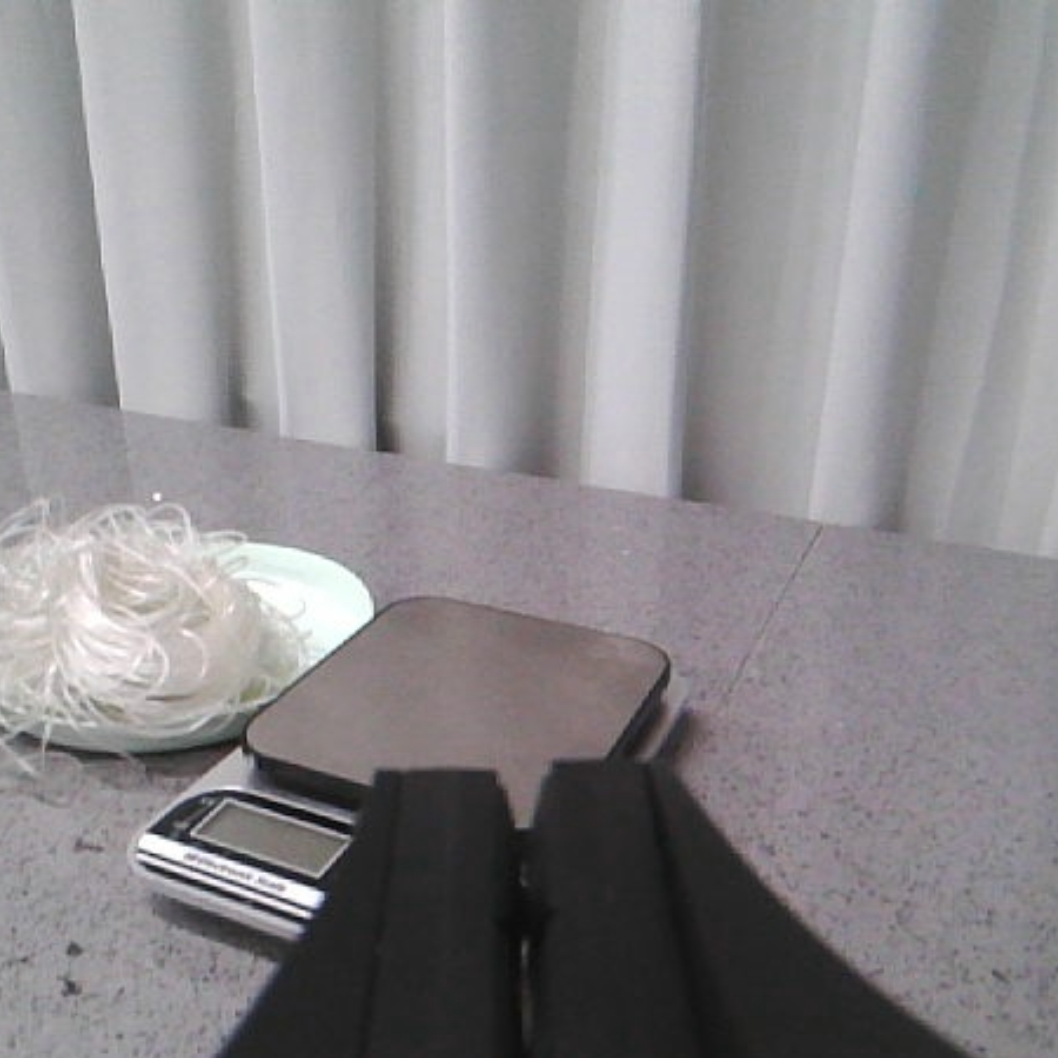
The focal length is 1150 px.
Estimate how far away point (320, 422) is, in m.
0.88
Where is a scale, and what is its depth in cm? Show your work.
Position in the image: (447, 682)
Edge pixels: (138, 876), (612, 635)
Apparent size = √((612 − 138)² + (876 − 635)²) = 532 px
Actual size ≈ 21.8 cm
Depth = focal length × actual size / apparent size = 1150 × 21.8 / 532 = 47.1 cm
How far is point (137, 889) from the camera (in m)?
0.42
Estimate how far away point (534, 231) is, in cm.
79.0
